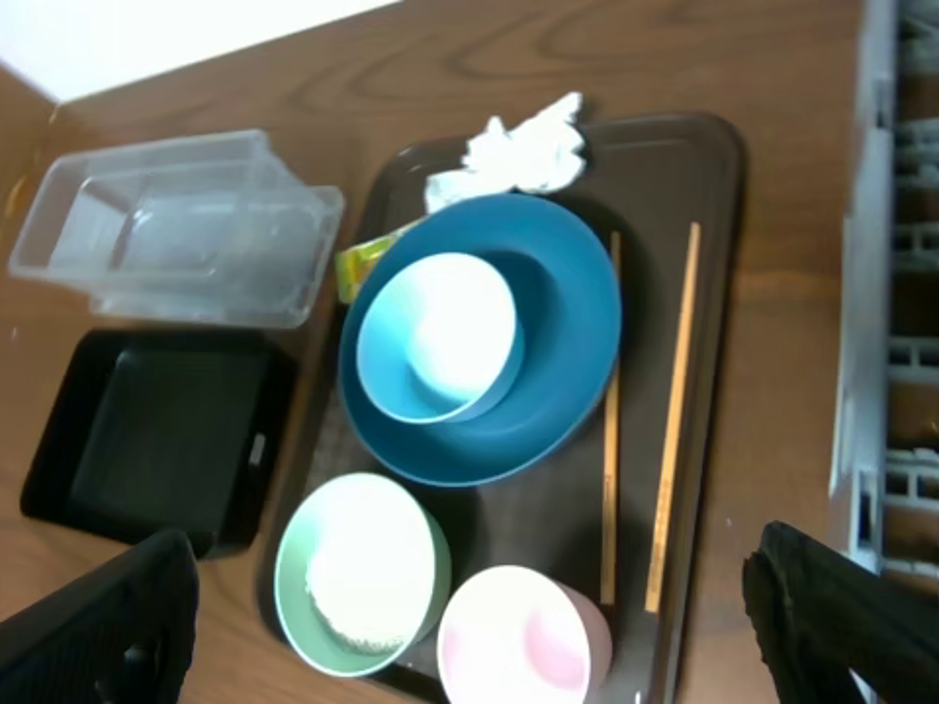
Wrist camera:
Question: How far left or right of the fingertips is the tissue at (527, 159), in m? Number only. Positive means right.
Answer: 0.045

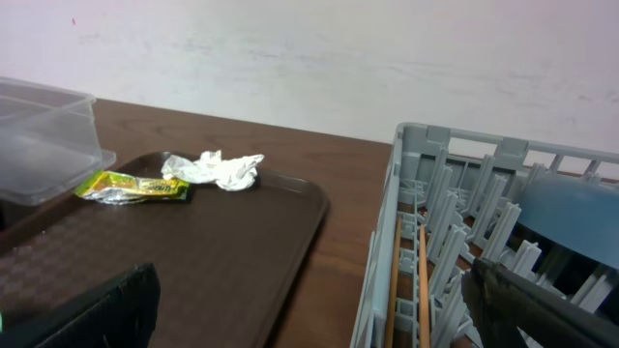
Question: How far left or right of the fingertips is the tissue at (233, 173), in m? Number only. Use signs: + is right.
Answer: -0.102

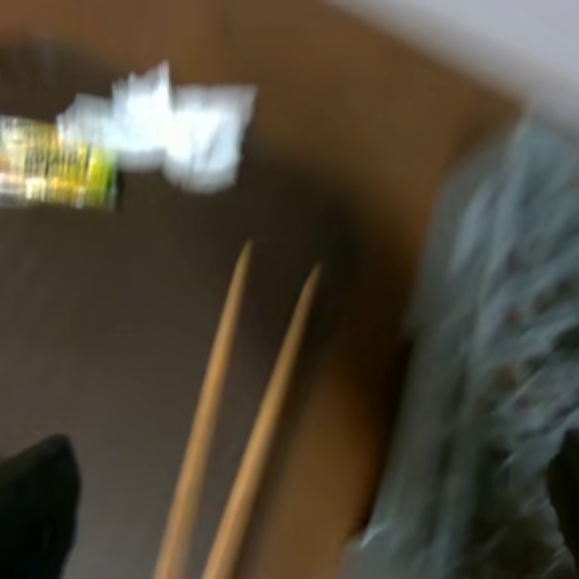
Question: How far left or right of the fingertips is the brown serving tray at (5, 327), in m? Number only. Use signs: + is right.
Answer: -0.185

